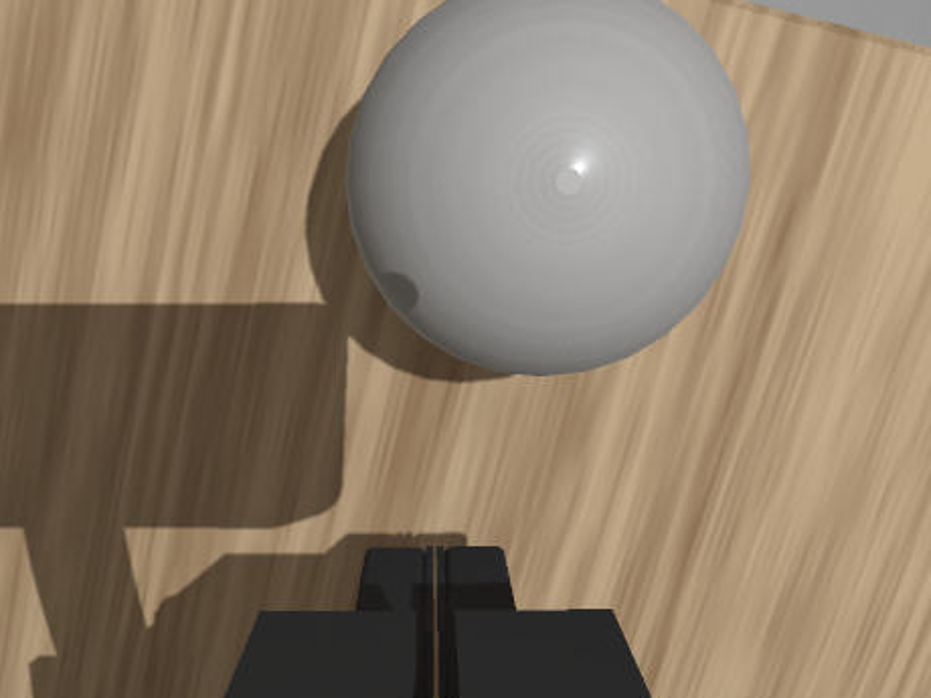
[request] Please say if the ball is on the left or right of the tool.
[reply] Right
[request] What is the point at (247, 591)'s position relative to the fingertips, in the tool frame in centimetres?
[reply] Left by 3.7 cm, then down by 1.3 cm, then forward by 2.0 cm
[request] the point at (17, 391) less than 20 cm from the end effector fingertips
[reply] Yes
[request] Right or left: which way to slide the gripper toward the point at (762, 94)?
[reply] Right
